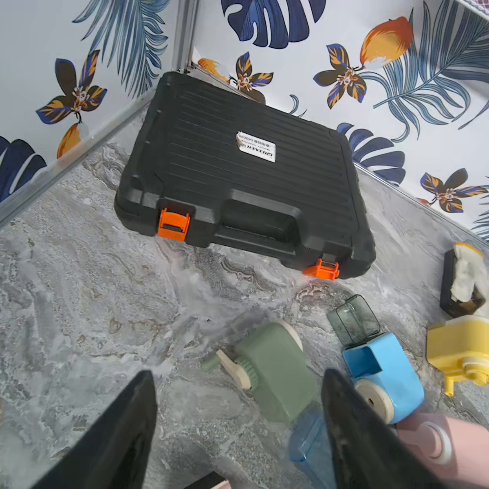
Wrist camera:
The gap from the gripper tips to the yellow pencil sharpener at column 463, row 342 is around 43.1 centimetres.
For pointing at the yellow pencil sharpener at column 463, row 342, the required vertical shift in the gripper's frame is down.
